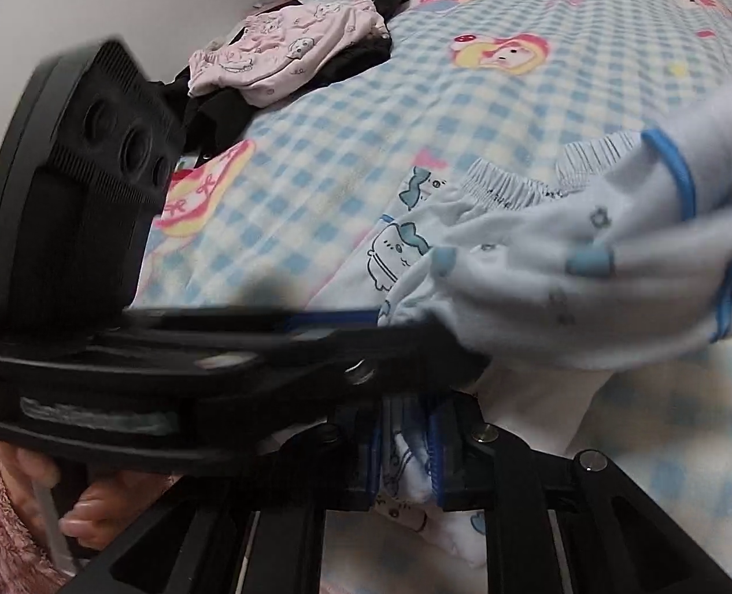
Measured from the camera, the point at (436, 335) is 0.10 meters away.
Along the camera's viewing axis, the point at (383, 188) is 0.20 meters out.
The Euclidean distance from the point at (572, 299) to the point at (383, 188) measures 0.15 meters.
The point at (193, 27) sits 1.47 meters from the camera.
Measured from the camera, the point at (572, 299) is 0.08 meters away.
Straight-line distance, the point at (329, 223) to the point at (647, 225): 0.17 meters.
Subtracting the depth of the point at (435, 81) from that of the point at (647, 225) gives -0.20 meters.
